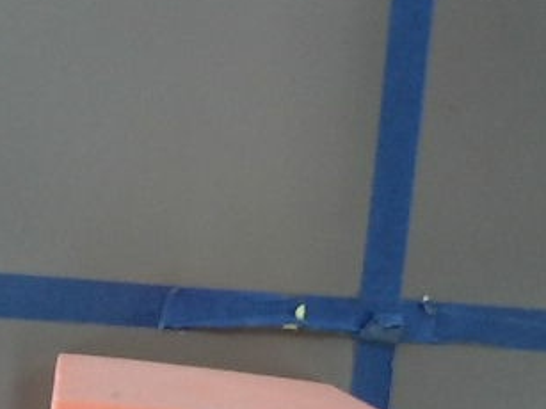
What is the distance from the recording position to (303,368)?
0.635ft

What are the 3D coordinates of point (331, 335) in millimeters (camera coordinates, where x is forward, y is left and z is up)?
(195, -14, -31)

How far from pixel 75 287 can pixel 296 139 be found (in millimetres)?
61

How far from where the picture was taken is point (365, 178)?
198mm

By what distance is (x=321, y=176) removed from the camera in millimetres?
196

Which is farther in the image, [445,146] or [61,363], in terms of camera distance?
[445,146]

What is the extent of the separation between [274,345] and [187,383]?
1.41 inches

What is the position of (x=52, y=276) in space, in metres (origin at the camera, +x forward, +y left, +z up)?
(0.182, 0.049, -0.016)

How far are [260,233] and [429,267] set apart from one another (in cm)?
4.2

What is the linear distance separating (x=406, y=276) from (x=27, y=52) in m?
0.101

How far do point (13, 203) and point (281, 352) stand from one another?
70 millimetres

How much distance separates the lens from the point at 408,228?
0.200 metres

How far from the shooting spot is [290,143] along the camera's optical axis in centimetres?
19.5

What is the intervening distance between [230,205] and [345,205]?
1.07 inches

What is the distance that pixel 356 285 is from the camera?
197 millimetres

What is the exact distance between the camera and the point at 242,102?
19.3 cm

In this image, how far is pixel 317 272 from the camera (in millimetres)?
195

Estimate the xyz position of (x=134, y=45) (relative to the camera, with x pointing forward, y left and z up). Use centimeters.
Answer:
(18.9, 3.1, 3.6)

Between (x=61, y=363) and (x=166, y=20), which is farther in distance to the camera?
(x=166, y=20)

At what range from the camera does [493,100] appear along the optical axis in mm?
206

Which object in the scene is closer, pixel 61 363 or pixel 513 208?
pixel 61 363
